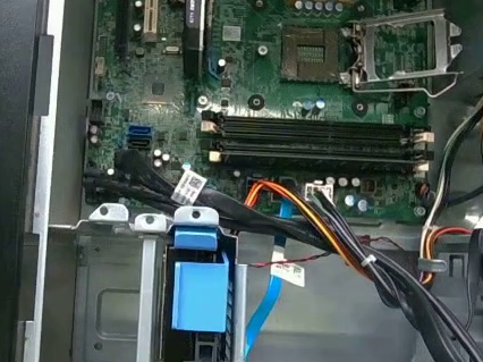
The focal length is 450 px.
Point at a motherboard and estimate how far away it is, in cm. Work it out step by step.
Pixel: (272, 56)
Opposite edges: (93, 60), (429, 79)
Span in pixels = √((429 - 93)² + (79 - 60)²) = 337 px
True span ≈ 23.5 cm
Distance from the camera = focal length × true span / span in pixels = 450 × 23.5 / 337 = 31.4 cm
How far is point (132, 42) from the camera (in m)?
0.326
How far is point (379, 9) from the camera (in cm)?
32.8
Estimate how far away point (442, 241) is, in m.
0.288
